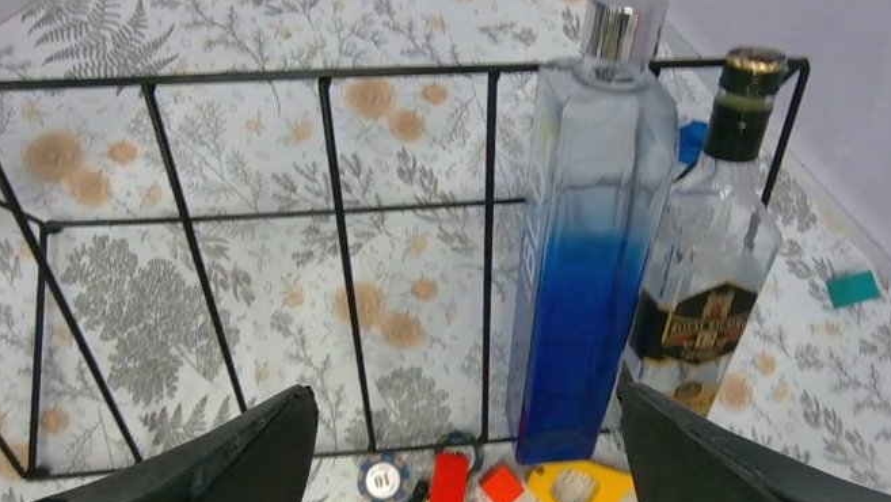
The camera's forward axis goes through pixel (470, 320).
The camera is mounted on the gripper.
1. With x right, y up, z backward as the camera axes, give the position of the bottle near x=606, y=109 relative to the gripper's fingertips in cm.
(6.0, 11.0, -10.5)
